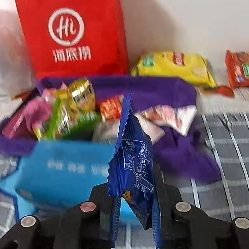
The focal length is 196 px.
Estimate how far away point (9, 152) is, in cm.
28.7
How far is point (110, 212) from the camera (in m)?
0.076
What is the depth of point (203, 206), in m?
0.217
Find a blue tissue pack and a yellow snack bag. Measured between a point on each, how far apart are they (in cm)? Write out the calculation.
Blue tissue pack: at (65, 170), depth ≈ 20.6 cm
Yellow snack bag: at (176, 65), depth ≈ 42.6 cm
Offset across the image ≈ 24.8 cm
Depth offset = 42.6 − 20.6 = 22.0 cm
Straight-line distance = √(offset across the image² + depth offset²) = √(24.8² + 22.0²) = 33.2 cm
